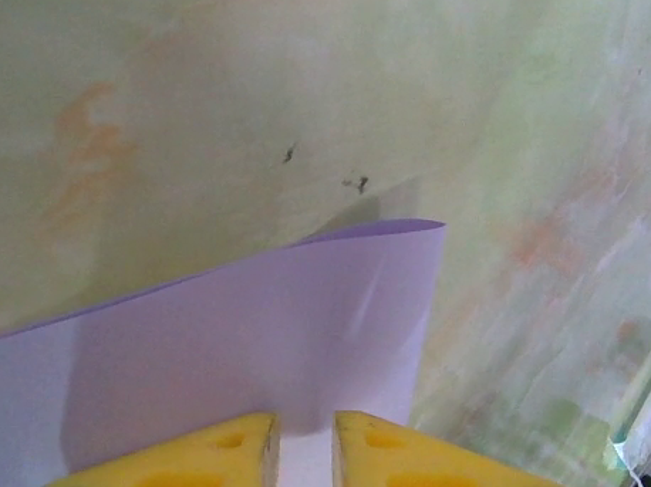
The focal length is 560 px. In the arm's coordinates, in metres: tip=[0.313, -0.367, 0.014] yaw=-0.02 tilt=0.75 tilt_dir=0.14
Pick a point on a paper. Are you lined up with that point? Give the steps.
Paper: at (303, 331)
Spot straight below the gripper: (302, 402)
Gap right in the picture ~ -0.001 m
Gap up in the picture ~ 0.015 m
Picture right, in the arm's axes = (cos(yaw), sin(yaw)) = (cos(-0.02), sin(-0.02)) = (1.000, -0.020)
Picture up, in the arm's axes = (-sin(yaw), cos(yaw)) = (0.020, 1.000)
Move = gap right * picture right + gap up * picture up = -0.001 * (1.000, -0.020) + 0.015 * (0.020, 1.000) = (-0.001, 0.015) m
Target = tip + move = (0.313, -0.367) + (-0.001, 0.015) = (0.312, -0.352) m
Length of the move = sqrt((-0.001)**2 + 0.015**2) = 0.015 m
Lined up (within 0.02 m)? 0.015 < 0.02, so yes
